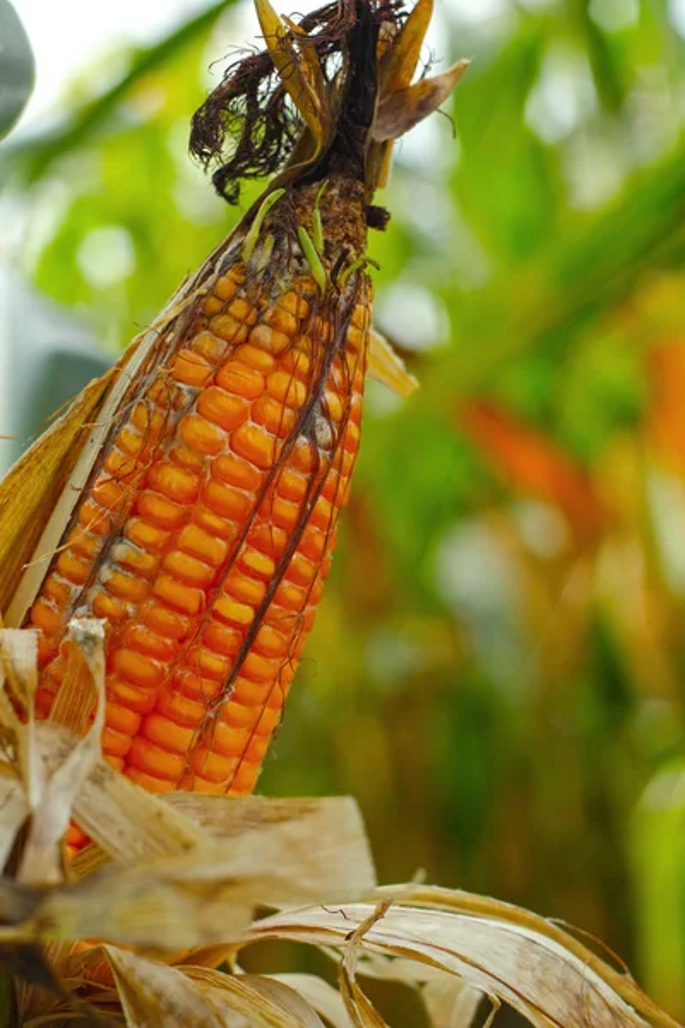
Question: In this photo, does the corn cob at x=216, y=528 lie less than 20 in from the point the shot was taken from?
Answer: yes

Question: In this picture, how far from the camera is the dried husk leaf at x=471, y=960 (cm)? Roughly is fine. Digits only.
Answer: 35

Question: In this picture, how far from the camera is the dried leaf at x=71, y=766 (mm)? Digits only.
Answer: 296

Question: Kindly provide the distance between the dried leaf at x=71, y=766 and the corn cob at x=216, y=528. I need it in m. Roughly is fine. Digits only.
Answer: 0.07

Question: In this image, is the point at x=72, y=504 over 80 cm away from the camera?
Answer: no

